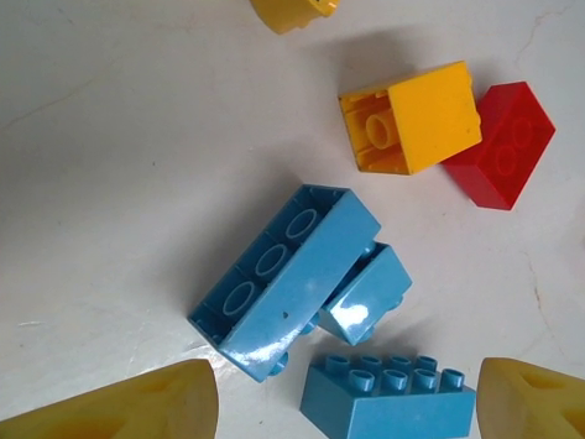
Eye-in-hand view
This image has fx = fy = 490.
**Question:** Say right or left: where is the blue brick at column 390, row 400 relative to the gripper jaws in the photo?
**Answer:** right

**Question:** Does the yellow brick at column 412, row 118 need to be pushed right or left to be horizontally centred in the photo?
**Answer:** left

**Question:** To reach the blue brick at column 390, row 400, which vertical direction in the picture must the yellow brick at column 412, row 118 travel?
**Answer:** down

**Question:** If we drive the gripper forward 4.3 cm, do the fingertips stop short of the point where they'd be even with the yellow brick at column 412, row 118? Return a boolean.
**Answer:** true

